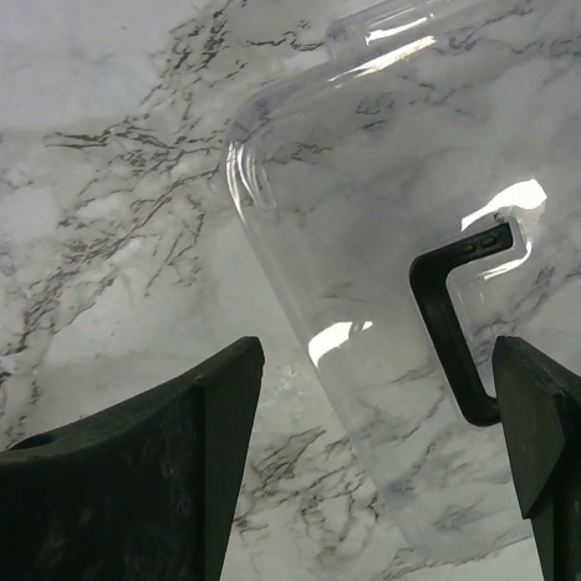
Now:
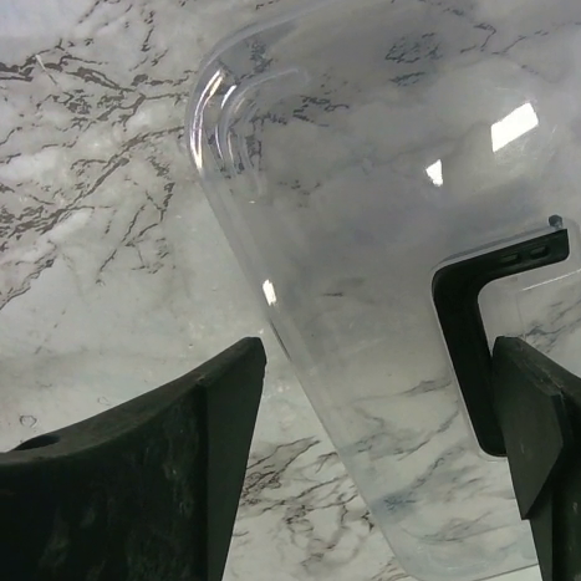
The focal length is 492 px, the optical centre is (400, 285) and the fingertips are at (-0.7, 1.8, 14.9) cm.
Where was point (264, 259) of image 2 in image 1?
[280, 267]
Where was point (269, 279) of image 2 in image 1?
[285, 283]
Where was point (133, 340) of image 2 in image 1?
[172, 343]
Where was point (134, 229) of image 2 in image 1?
[175, 251]
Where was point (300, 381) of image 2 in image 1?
[308, 373]
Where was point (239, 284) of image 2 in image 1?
[255, 291]
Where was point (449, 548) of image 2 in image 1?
[450, 536]
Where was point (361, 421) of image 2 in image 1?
[360, 409]
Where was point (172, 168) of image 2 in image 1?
[203, 203]
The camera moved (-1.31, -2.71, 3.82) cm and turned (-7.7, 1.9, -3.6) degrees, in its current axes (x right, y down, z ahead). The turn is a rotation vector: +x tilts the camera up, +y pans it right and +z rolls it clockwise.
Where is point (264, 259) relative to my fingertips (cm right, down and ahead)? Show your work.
Same point in image 1: (280, 267)
Lens distortion: small
With the camera's turn undone = (280, 267) rotated by (7.7, -1.9, 3.6) degrees = (264, 191)
Disparity in y = 191 − 259 = -68 px
Pixels from centre = 191 − 285 = -94 px
Depth = (focal length × move down − pixels from centre × move ahead) / disparity = (492 × (-2.71) − (-94) × 3.82) / (-68) = (-1333.32 − (-359.08)) / (-68) = -974.24 / (-68) = 14.3 cm
Right of the camera = (x − centre x) × depth / focal length = (264 − 400) × 14.3 / 492 = -4.0 cm
Down from the camera = (y − centre y) × depth / focal length = (259 − 285) × 14.3 / 492 = -0.8 cm
Offset = (right, down, depth) − fingertips = (-4.0, -0.8, 14.3) − (-0.7, 1.8, 14.9) = (-3.3, -2.6, -0.6) cm
Between the fingers? no
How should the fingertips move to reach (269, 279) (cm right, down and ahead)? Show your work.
Same point in image 1: (285, 283)
Lens distortion: small
With the camera's turn undone = (285, 283) rotated by (7.7, -1.9, 3.6) degrees = (269, 208)
Disparity in y = 208 − 279 = -71 px
Pixels from centre = 208 − 285 = -77 px
Depth = (focal length × move down − pixels from centre × move ahead) / disparity = (492 × (-2.71) − (-77) × 3.82) / (-71) = (-1333.32 − (-294.14)) / (-71) = -1039.18 / (-71) = 14.6 cm
Right of the camera = (x − centre x) × depth / focal length = (269 − 400) × 14.6 / 492 = -3.9 cm
Down from the camera = (y − centre y) × depth / focal length = (279 − 285) × 14.6 / 492 = -0.2 cm
Offset = (right, down, depth) − fingertips = (-3.9, -0.2, 14.6) − (-0.7, 1.8, 14.9) = (-3.2, -2.0, -0.3) cm
Between the fingers? maybe
